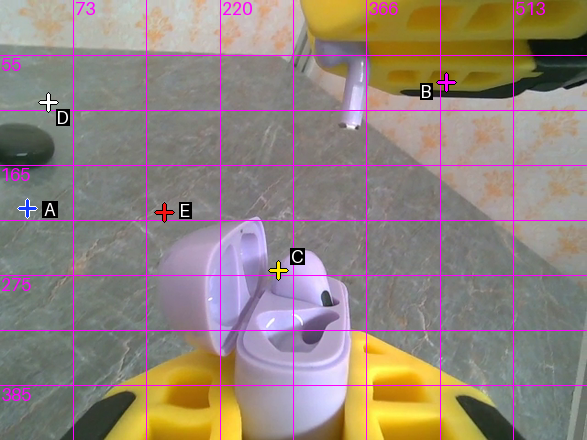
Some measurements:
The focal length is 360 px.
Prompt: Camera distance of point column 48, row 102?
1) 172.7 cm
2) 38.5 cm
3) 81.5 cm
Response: 2) 38.5 cm

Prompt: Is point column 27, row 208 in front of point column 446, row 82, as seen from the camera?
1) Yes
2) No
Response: 2) No

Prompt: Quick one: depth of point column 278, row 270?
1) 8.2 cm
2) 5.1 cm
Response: 1) 8.2 cm

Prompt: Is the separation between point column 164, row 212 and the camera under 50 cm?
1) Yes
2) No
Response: 1) Yes

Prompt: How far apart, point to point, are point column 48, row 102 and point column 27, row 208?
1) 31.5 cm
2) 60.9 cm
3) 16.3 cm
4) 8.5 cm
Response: 3) 16.3 cm

